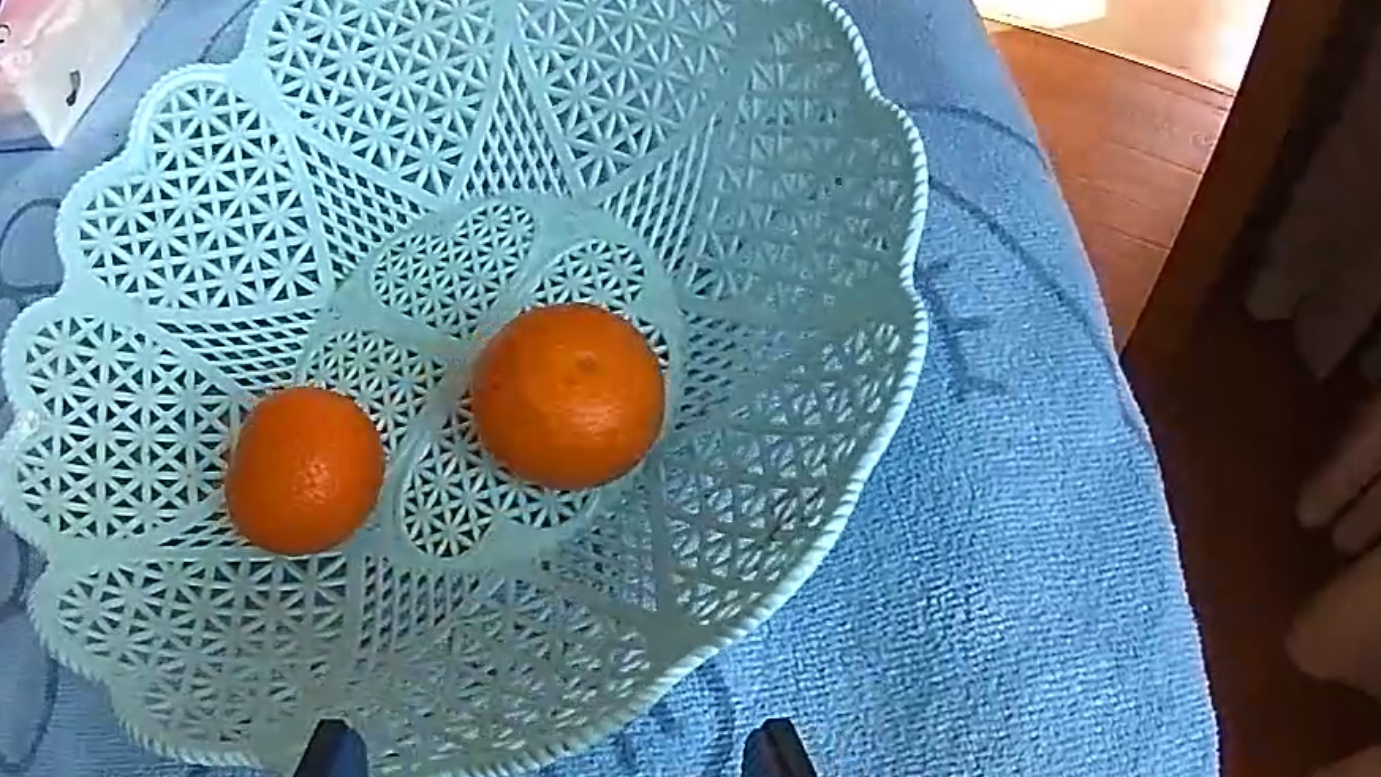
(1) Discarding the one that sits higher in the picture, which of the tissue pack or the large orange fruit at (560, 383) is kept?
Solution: the large orange fruit
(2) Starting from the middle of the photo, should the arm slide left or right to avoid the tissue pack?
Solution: right
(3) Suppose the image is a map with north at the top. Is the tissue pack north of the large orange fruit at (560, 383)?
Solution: yes
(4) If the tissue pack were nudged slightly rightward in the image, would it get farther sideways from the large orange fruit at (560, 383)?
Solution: no
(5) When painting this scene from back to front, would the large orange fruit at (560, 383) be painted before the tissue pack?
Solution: no
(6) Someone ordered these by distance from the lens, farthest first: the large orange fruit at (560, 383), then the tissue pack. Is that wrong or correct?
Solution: wrong
